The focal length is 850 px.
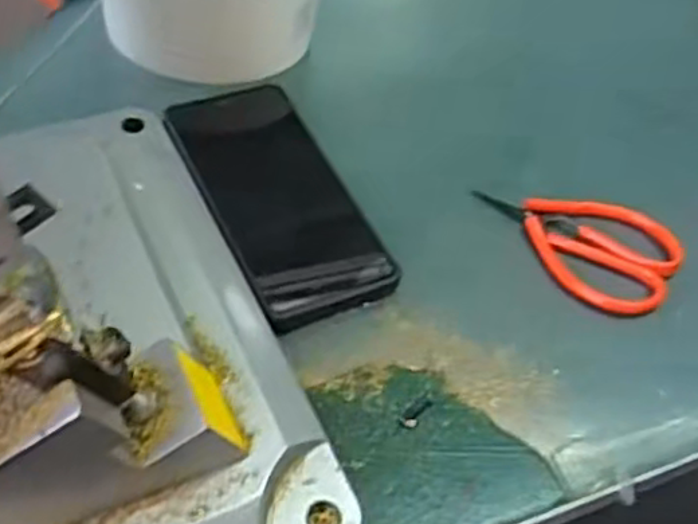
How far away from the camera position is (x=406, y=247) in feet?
1.542

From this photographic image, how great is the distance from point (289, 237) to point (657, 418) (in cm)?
20.3

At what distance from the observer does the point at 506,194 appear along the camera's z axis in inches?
19.88

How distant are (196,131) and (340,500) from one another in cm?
24.2

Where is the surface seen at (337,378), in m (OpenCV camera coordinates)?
(-0.006, 0.056, 0.416)

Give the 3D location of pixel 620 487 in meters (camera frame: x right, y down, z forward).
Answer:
(0.123, 0.102, 0.395)

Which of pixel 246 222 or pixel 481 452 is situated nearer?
pixel 481 452

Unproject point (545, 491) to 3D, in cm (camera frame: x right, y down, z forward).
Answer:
(8.9, 10.3, 39.2)

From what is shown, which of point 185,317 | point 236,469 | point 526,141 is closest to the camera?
point 236,469

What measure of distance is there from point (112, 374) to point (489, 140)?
326 mm

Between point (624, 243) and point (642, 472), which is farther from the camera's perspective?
point (624, 243)

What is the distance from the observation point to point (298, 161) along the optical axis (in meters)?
0.499

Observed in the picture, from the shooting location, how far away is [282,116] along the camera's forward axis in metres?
0.519

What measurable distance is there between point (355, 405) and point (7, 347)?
0.195 m

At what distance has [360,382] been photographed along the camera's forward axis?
41.7cm

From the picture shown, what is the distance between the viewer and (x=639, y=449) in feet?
1.336

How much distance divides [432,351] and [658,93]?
28.0 centimetres

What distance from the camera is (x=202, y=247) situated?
0.430 m

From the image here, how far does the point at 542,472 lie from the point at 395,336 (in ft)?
0.314

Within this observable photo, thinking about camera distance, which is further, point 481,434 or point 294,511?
point 481,434

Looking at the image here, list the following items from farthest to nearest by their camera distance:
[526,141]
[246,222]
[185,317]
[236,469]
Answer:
[526,141] > [246,222] > [185,317] > [236,469]

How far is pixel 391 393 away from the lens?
415 millimetres

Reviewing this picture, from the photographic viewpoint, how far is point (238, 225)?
45.5cm
